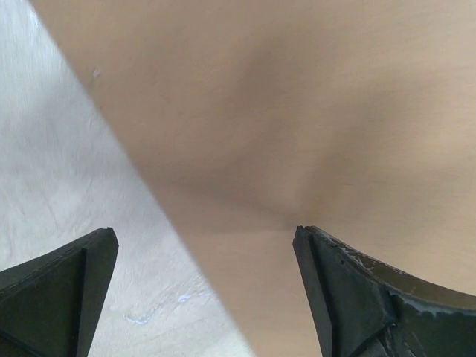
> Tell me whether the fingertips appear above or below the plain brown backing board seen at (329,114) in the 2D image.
The fingertips appear below the plain brown backing board seen at (329,114) in the 2D image.
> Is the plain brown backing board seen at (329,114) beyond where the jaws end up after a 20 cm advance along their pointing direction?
no
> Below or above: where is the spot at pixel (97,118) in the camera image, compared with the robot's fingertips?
In the camera image, the spot at pixel (97,118) is above the robot's fingertips.
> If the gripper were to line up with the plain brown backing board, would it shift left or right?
Should be right.
